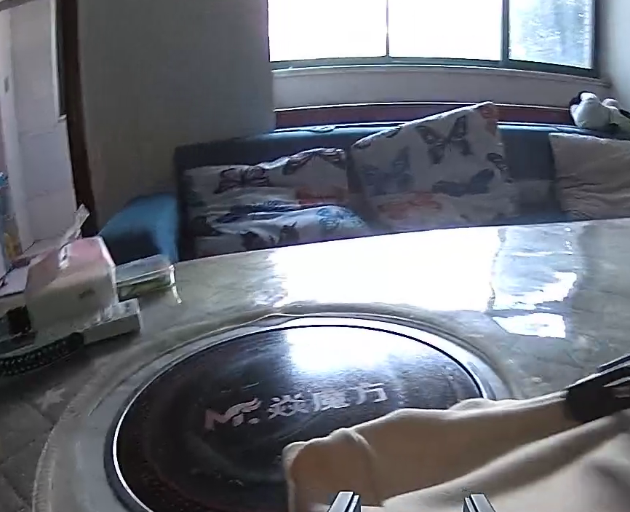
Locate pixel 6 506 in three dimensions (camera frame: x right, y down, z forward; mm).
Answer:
(-177, 122, 239)

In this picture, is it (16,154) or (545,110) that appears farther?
(16,154)

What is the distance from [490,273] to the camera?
50.2cm

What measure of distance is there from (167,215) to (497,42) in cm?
225.3

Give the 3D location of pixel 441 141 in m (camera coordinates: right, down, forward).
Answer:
(0.473, -0.455, 2.036)

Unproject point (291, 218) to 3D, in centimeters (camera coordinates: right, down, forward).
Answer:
(-8.0, -12.7, 181.3)

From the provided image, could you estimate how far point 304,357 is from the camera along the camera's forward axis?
0.375m

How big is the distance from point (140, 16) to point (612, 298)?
2077mm

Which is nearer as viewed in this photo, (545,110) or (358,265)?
(358,265)

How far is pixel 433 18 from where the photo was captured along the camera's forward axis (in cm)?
283.5

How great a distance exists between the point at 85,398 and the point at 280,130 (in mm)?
2001

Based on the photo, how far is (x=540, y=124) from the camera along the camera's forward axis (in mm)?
2316

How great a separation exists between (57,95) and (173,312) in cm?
411.8

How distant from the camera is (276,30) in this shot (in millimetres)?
2744

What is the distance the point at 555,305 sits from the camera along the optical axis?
42.0 centimetres

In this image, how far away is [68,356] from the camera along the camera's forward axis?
411 mm

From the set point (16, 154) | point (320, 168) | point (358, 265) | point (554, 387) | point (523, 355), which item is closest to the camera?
point (554, 387)

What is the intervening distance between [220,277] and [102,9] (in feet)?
6.157

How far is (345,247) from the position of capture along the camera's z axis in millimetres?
618

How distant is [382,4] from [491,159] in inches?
51.10

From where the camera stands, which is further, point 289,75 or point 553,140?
point 289,75

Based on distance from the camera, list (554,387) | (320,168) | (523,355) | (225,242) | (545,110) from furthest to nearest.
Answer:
(545,110), (320,168), (225,242), (523,355), (554,387)

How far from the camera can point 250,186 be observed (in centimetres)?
193.4
